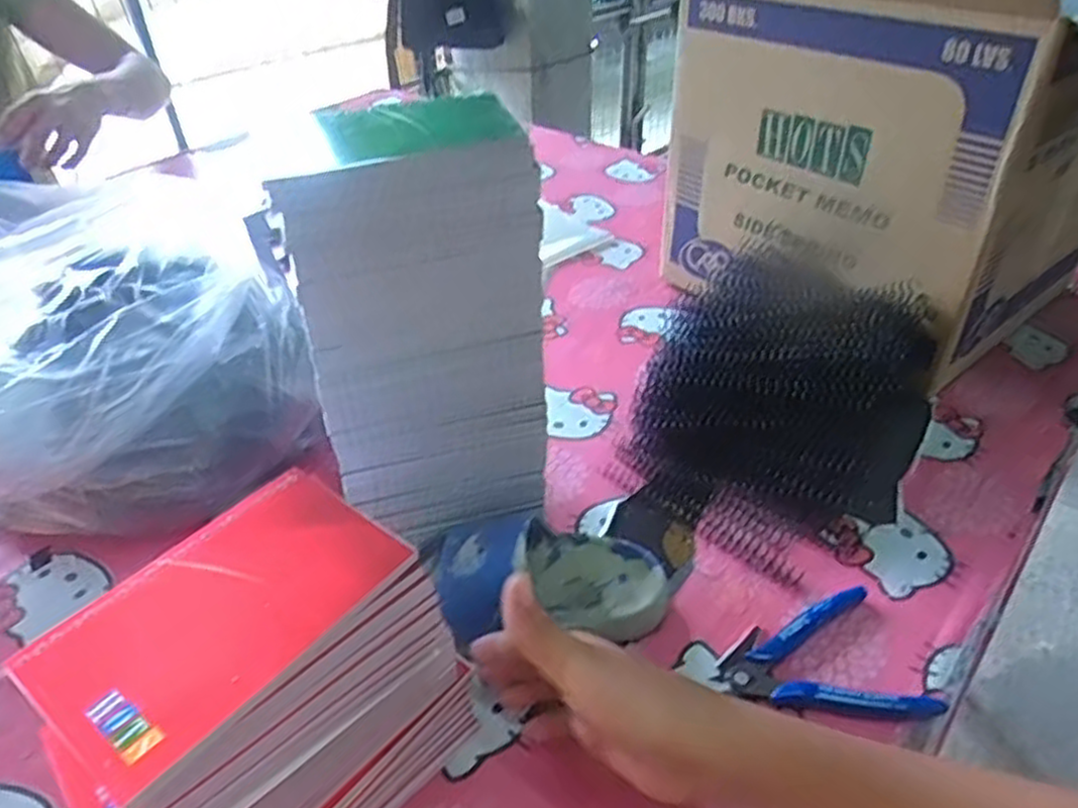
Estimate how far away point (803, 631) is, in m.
0.444
